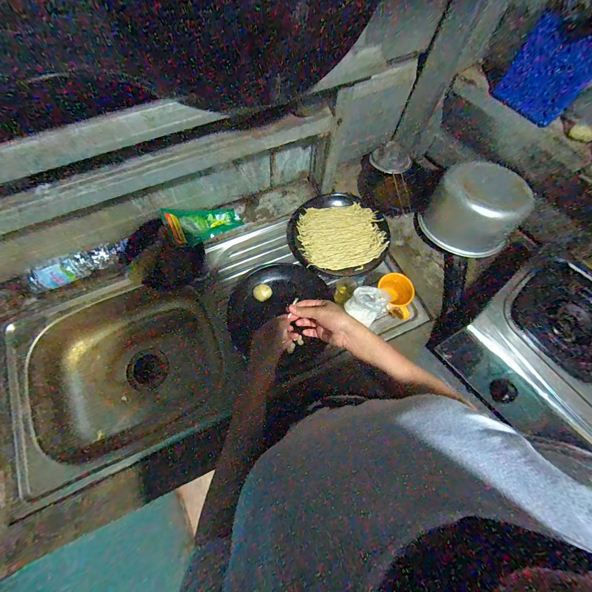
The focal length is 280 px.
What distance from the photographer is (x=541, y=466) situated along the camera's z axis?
20.6cm

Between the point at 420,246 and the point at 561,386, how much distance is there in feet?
1.352

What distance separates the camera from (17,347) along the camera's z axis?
2.162ft

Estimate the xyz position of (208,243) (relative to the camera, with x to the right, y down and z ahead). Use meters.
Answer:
(-0.223, -0.134, 0.727)

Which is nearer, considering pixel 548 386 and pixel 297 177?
pixel 548 386

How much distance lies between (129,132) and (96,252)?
0.924 ft

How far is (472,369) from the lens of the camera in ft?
2.035

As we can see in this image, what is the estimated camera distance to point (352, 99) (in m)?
0.722

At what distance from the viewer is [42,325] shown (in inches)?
27.28

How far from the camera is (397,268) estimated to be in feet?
2.471

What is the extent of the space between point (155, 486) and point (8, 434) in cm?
34.2

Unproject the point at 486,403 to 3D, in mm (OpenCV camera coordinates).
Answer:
(408, 231, 609)

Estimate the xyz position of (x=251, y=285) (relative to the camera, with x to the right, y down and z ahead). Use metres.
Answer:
(-0.112, -0.026, 0.716)

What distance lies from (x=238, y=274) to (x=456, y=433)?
606mm

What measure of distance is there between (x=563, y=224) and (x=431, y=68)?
1.428ft

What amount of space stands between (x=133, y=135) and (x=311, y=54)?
41.2 centimetres

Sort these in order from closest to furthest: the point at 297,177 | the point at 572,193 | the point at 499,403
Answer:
the point at 572,193 → the point at 499,403 → the point at 297,177

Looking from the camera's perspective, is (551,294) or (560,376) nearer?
(560,376)

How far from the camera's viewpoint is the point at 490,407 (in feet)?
1.983

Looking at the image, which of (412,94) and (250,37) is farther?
(412,94)

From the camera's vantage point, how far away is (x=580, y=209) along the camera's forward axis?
0.522 m

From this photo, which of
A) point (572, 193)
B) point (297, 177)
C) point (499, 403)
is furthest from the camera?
point (297, 177)

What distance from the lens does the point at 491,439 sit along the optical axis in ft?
0.764
